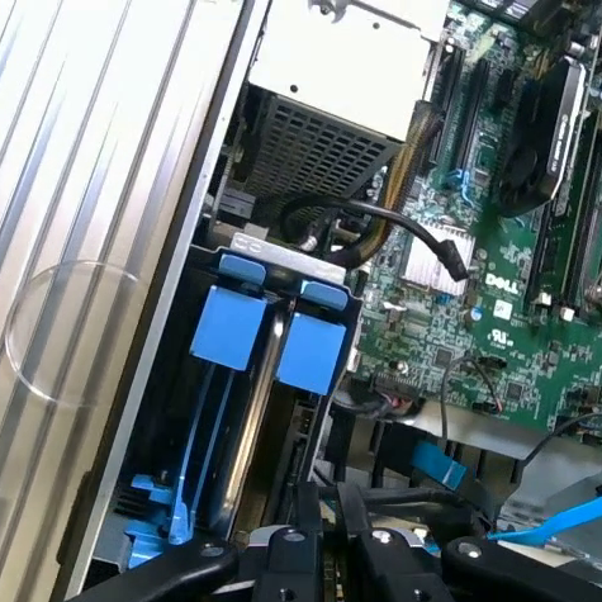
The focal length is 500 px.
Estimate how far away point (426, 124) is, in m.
0.260
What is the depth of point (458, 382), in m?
0.341
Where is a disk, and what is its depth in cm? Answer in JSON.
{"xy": [309, 351], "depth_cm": 18.2}
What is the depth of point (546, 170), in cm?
28.7
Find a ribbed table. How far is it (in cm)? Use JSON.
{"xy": [37, 152], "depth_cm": 32.4}
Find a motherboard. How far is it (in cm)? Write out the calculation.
Location: (544, 252)
Edge pixels: (523, 425), (565, 60)
Span in pixels = √((565 - 523)² + (425 - 60)²) = 367 px
True span ≈ 23.9 cm
Depth = focal length × true span / span in pixels = 500 × 23.9 / 367 = 32.6 cm
